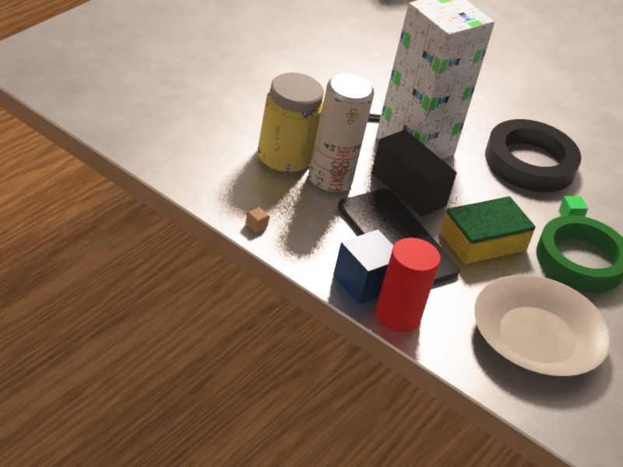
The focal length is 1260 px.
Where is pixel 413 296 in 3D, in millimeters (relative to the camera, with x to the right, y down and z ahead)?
(103, 64, 1262)

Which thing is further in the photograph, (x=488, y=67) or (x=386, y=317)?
(x=488, y=67)

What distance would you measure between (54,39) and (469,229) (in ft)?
1.942

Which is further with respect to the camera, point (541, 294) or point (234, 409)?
point (234, 409)

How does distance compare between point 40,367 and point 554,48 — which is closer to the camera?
point 554,48

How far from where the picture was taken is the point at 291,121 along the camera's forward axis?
140.7cm

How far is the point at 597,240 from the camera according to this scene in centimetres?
144.9

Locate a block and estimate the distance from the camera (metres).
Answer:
(573,206), 1.467 metres

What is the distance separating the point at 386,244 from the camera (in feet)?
4.327

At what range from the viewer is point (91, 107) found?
1494 mm

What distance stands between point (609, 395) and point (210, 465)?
837 mm

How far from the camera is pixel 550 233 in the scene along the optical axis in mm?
1420

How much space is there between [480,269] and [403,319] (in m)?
0.149

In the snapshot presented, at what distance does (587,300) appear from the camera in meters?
1.349

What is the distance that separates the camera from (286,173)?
4.792 ft

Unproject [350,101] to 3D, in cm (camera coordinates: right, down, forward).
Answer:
(4.3, -14.3, 136.1)

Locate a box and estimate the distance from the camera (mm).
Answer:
[413, 172], 1426 mm

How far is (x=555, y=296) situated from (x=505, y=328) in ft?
0.255

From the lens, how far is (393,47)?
1706 mm
